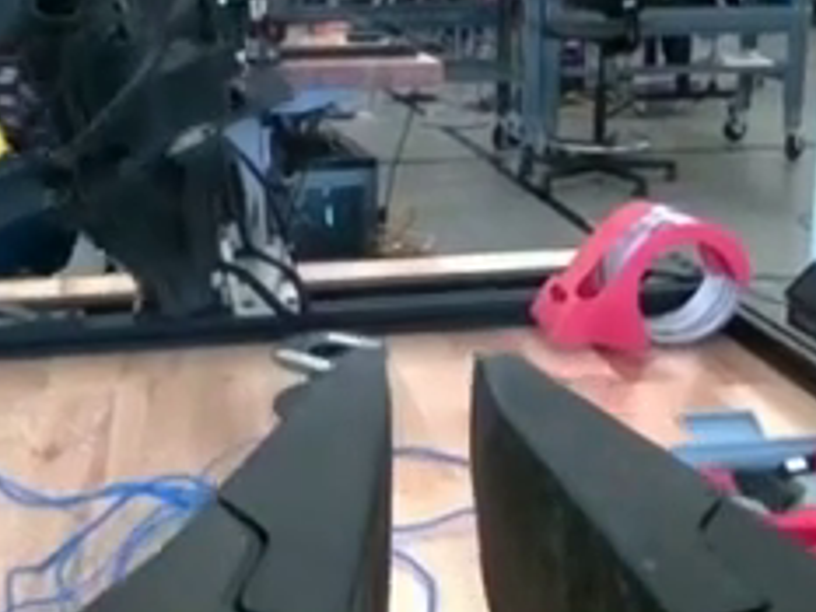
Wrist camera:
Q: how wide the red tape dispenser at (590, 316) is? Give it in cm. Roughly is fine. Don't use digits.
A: Thirteen centimetres
